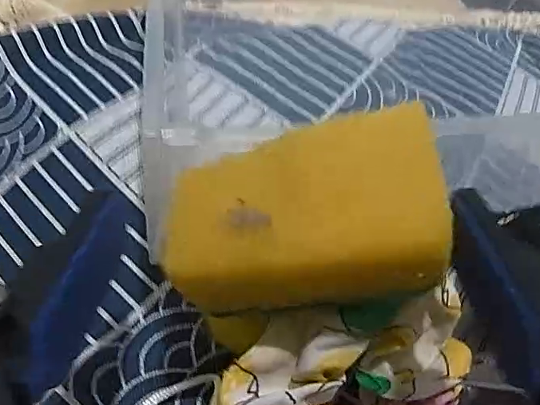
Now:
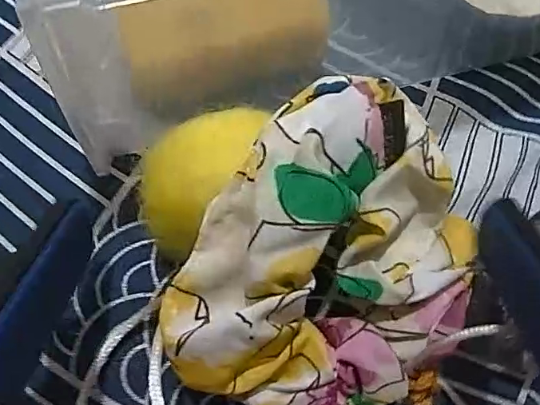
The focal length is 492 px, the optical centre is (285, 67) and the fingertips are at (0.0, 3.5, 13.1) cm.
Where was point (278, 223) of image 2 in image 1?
[336, 329]
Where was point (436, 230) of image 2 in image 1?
[440, 348]
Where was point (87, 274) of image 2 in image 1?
[130, 342]
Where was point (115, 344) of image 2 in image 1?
out of view
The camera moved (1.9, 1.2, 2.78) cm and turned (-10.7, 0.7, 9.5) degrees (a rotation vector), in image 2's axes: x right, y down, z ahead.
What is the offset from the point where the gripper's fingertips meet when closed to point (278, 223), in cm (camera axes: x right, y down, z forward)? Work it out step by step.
Same point in image 1: (336, 329)
Lens distortion: too large to triangulate
Depth by eye ≈ 9.3 cm
Right of the camera ≈ -0.1 cm
Down from the camera ≈ 3.1 cm
Offset = (right, down, depth) - fingertips = (-0.1, 3.1, 9.3) - (0.0, 3.5, 13.1) = (-0.1, -0.4, -3.8) cm
Between the fingers? maybe
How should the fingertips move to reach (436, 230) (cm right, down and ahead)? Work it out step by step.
Same point in image 1: (440, 348)
Lens distortion: too large to triangulate
Depth by eye ≈ 11.2 cm
Right of the camera ≈ 3.7 cm
Down from the camera ≈ 4.0 cm
Offset = (right, down, depth) - fingertips = (3.7, 4.0, 11.2) - (0.0, 3.5, 13.1) = (3.7, 0.5, -1.9) cm
Between the fingers? maybe
